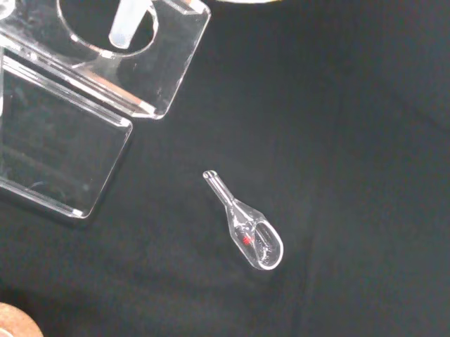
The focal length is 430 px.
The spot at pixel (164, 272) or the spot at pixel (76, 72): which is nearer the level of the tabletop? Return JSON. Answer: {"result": "spot at pixel (164, 272)"}
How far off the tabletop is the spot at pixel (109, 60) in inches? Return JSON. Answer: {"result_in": 7.0}
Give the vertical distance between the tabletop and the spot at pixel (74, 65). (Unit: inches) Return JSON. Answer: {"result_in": 6.9}
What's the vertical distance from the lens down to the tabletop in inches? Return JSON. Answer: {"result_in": 13.9}
